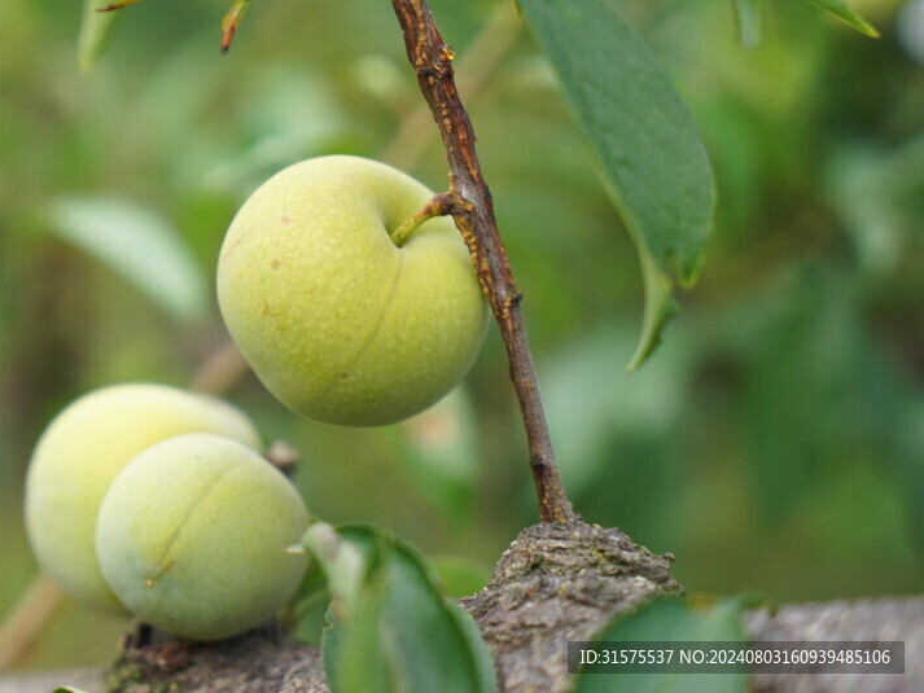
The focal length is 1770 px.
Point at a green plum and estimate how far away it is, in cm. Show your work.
Location: (349, 294)
Endpoints: (261, 188), (436, 400)
Size in pixels = √((436 - 261)² + (400 - 188)²) = 275 px
True size ≈ 4.0 cm
Distance from the camera = focal length × true size / size in pixels = 1770 × 4.0 / 275 = 25.7 cm
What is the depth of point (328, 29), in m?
0.555
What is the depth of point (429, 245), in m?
0.258
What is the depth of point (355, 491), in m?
0.585
